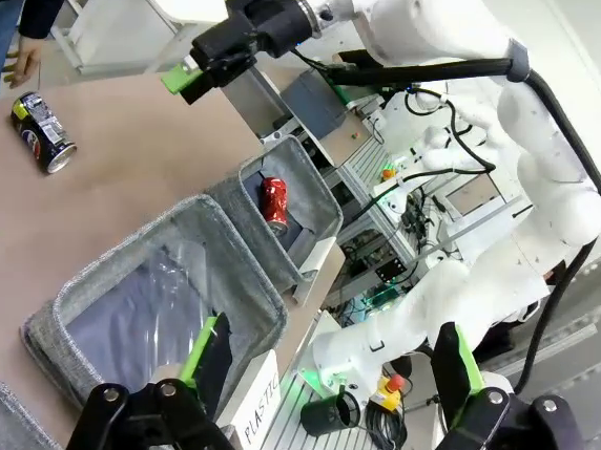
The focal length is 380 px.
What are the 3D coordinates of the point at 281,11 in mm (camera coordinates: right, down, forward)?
(-21, -227, 360)

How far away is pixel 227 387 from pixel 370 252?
1.735m

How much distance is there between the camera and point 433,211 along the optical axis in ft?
8.560

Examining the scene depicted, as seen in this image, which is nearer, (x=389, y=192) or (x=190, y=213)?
(x=190, y=213)

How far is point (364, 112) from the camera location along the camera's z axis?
2.633 m

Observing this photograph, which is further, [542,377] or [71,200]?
[542,377]

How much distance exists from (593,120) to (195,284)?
10.708ft

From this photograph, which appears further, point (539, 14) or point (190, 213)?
point (539, 14)

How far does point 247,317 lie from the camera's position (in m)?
0.555

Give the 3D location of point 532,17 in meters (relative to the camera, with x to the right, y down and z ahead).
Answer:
(1.776, -1.626, 2.250)

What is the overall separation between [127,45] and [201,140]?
1546 millimetres

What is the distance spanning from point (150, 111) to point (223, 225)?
1.049 ft

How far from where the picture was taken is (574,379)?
244.5 cm

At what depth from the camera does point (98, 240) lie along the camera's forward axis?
45.6cm

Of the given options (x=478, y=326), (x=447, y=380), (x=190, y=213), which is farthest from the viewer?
(x=478, y=326)

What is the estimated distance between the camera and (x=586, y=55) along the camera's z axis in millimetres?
2169

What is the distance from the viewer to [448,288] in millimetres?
700

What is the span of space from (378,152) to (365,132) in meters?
0.162

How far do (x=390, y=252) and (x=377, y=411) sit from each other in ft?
3.913

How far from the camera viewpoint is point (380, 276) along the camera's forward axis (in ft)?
6.800

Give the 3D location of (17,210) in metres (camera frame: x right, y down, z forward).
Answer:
(-0.347, -0.020, 0.377)

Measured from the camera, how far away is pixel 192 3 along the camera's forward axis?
1085 mm

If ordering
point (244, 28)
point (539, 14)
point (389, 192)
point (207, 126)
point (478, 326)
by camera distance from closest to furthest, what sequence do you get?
point (244, 28), point (478, 326), point (207, 126), point (389, 192), point (539, 14)
